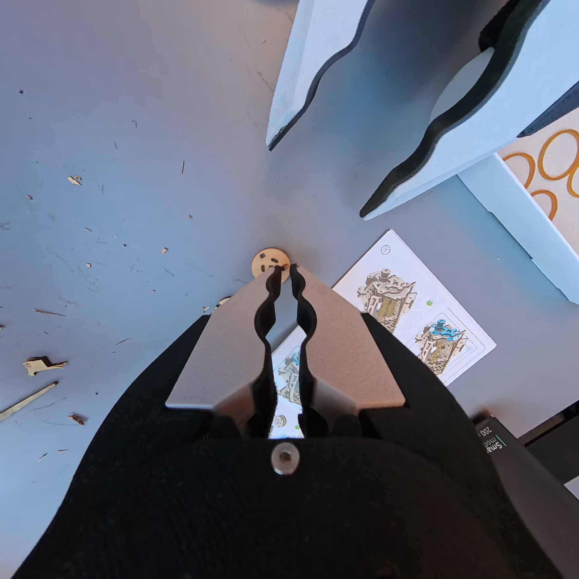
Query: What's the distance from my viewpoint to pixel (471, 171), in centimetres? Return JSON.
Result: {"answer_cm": 14.1}
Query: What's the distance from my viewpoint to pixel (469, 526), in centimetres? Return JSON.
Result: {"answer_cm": 4.2}
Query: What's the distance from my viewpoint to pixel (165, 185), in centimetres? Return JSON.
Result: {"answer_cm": 14.3}
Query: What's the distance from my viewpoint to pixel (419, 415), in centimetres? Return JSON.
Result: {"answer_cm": 6.2}
